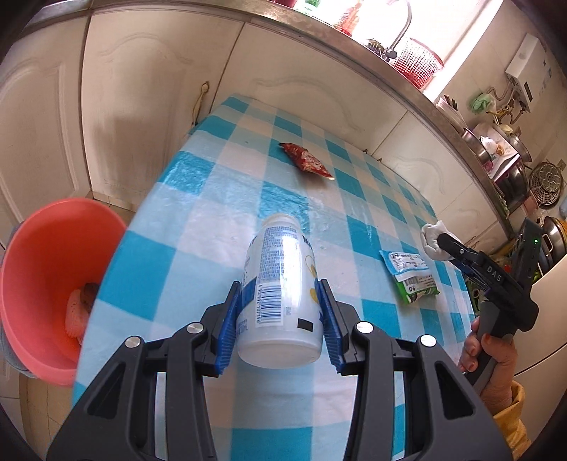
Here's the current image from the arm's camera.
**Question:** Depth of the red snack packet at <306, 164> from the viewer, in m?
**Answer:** About 0.265 m

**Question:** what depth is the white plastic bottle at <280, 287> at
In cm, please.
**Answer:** About 9.2 cm

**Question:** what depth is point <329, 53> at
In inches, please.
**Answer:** About 12.3 in

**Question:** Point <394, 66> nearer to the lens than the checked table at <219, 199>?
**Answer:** No

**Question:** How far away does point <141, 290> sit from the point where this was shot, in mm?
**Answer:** About 115 mm

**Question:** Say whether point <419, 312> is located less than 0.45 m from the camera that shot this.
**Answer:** Yes

